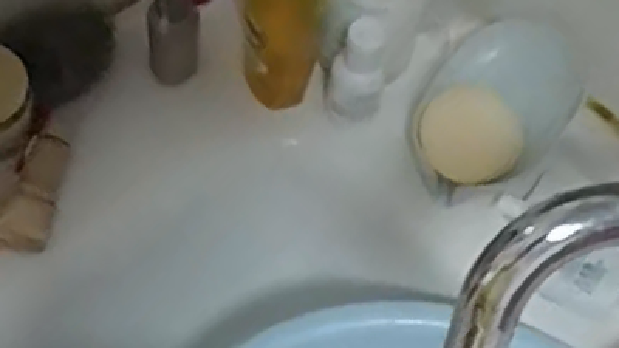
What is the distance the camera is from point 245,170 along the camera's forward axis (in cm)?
59.3

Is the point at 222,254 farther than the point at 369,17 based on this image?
Yes

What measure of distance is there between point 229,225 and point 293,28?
133 millimetres

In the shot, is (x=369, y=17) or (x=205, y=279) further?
(x=205, y=279)

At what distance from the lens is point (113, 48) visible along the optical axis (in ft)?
1.919

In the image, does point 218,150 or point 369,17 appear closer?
point 369,17

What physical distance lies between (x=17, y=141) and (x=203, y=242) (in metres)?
0.133

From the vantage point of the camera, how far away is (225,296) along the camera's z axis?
23.73 inches

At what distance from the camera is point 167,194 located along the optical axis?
22.61 inches

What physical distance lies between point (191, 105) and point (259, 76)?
52 mm

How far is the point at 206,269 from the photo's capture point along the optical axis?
59.5cm

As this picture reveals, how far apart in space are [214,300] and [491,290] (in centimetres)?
29.9

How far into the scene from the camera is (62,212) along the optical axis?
538 millimetres

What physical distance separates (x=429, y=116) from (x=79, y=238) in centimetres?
22.2

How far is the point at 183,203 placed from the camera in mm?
579

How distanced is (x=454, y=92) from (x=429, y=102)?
0.016m

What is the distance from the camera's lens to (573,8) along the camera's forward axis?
21.98 inches

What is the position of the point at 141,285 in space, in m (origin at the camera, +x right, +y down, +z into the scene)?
(-0.106, 0.070, 0.568)

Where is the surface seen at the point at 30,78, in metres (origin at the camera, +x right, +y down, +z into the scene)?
(-0.167, -0.058, 0.542)

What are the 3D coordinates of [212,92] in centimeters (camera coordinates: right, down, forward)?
(-6.3, -5.3, 59.3)

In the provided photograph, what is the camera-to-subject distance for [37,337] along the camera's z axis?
1.716ft
